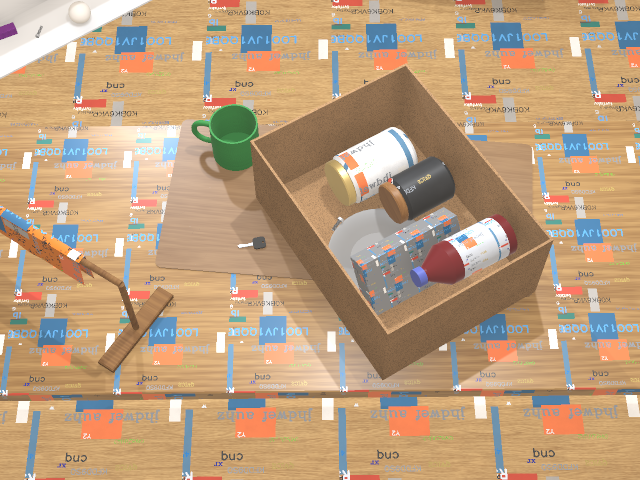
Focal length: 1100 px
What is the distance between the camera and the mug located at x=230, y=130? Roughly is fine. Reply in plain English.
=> The camera depth at the mug located at x=230, y=130 is 196 cm.
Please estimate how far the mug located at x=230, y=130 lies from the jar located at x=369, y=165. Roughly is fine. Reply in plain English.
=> The mug located at x=230, y=130 and the jar located at x=369, y=165 sit about 28 cm from each other.
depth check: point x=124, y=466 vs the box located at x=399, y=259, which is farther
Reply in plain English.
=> Measured from the camera, the farther of point x=124, y=466 and the box located at x=399, y=259 is point x=124, y=466.
